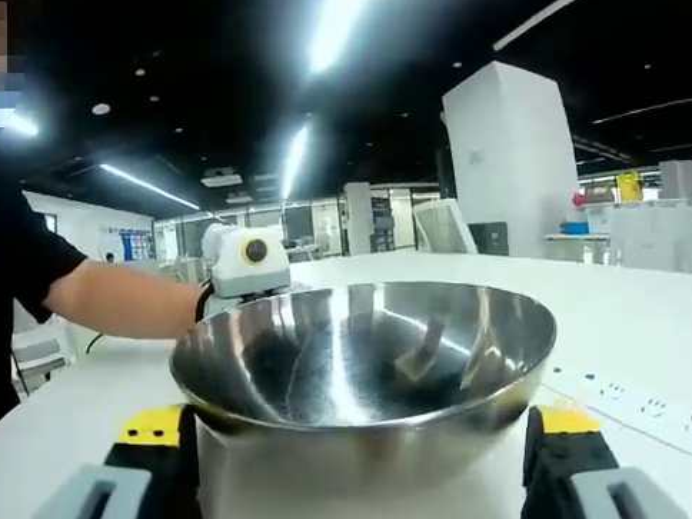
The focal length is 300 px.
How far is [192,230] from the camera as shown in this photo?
6036 mm

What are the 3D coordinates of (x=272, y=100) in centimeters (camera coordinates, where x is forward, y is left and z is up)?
(326.7, 92.1, 194.8)

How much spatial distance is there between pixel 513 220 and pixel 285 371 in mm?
2851

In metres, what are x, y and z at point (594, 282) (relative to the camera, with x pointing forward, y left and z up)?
(0.441, -0.481, -0.041)

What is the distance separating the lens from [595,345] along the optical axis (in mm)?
215

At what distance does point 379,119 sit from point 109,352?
4.394 m

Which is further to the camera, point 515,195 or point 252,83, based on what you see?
point 252,83

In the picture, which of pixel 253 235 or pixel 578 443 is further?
pixel 253 235

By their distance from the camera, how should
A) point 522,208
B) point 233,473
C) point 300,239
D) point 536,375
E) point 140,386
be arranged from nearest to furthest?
point 536,375 → point 233,473 → point 140,386 → point 522,208 → point 300,239

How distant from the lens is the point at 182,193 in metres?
5.593

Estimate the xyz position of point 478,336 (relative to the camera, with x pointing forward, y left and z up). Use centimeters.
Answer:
(17.9, -8.6, -5.0)

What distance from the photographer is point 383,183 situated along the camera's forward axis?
19.350 feet

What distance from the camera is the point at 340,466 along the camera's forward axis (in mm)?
66

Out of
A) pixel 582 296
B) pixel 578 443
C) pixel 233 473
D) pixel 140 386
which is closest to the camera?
pixel 578 443

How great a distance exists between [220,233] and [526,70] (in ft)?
11.849

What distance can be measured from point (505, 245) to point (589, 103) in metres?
3.032

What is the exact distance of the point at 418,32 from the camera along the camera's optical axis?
7.211ft

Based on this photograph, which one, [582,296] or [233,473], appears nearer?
[233,473]

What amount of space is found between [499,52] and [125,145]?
4982 mm

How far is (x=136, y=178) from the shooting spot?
4450 mm

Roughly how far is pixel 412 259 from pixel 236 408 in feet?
3.622

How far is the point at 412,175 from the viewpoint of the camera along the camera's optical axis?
19.082 ft

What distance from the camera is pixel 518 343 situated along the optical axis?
145 mm
